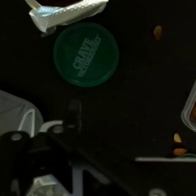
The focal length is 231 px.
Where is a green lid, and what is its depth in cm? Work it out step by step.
Position in the image: (86, 54)
Edges: (55, 65), (117, 44)
Size in the image = √((117 - 55)² + (65 - 44)²) = 65 px
Actual size ≈ 8.8 cm
Distance from the camera = focal length × actual size / size in the image = 231 × 8.8 / 65 = 31.3 cm
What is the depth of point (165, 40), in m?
0.31
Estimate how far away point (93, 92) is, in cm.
32.9
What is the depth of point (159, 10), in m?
0.30
